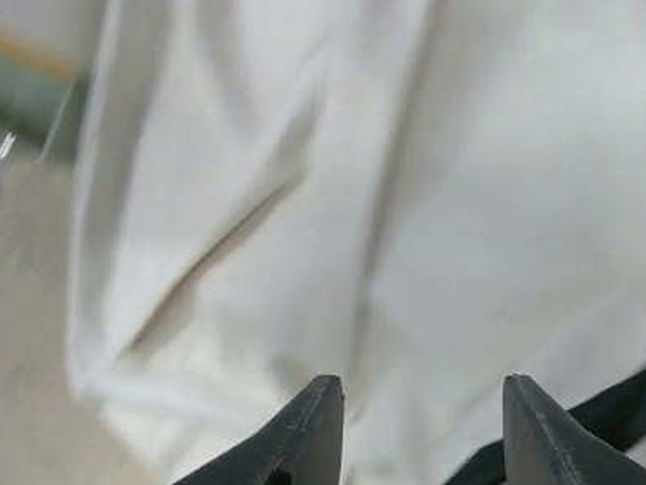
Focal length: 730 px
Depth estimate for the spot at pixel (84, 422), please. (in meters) About 0.549m
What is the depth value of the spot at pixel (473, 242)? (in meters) About 0.295m
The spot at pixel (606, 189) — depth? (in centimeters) About 26.8cm
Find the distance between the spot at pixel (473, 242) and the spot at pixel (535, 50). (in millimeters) About 88mm
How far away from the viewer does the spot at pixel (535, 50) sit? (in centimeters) About 30.9cm
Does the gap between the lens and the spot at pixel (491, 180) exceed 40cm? No
